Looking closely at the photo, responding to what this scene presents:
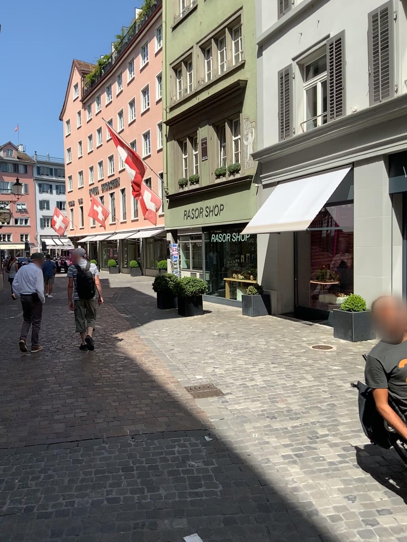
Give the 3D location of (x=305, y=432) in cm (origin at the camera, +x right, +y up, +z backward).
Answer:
(89, -144, -400)

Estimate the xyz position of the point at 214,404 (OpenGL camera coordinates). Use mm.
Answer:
(101, -1403, -4691)

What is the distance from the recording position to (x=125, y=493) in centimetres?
301

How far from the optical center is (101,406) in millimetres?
4648

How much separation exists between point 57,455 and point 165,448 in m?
0.86

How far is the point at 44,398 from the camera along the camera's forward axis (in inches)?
192

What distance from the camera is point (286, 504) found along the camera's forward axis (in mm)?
2902

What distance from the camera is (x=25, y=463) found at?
11.3 ft

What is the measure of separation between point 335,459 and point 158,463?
4.44 feet

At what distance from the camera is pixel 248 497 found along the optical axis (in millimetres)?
2973

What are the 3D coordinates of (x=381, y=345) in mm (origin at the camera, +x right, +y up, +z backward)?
(1242, -531, -3168)

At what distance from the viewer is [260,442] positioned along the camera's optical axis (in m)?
3.81

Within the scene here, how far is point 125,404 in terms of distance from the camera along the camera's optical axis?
4.72 meters

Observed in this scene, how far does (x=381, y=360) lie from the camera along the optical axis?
3.10 metres
